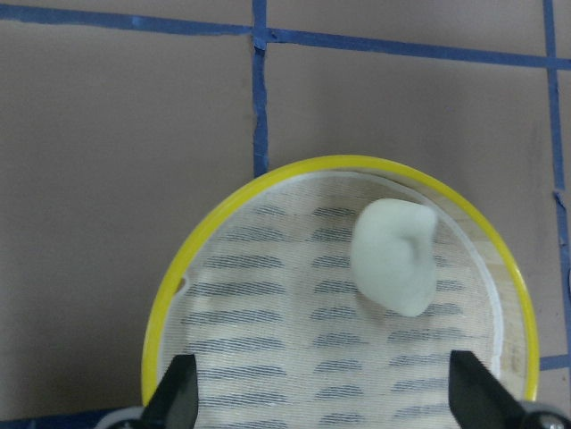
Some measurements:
**Let me know the depth of the surface at (x=58, y=21).
(A) 24.9 cm
(B) 16.1 cm
(C) 10.4 cm**
A

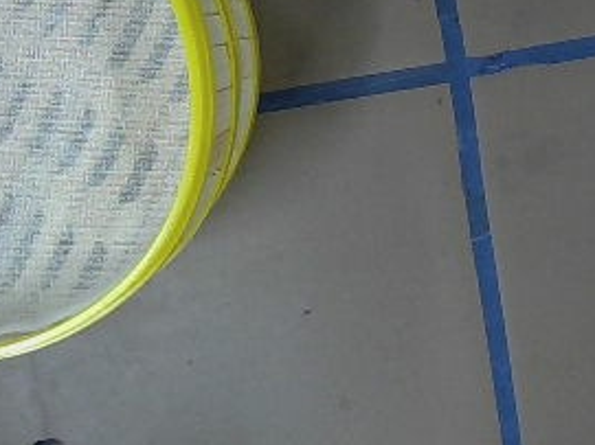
**Let me know the depth of the surface at (x=128, y=404).
(A) 98.1 cm
(B) 30.0 cm
(C) 54.3 cm
(D) 177.3 cm**
C

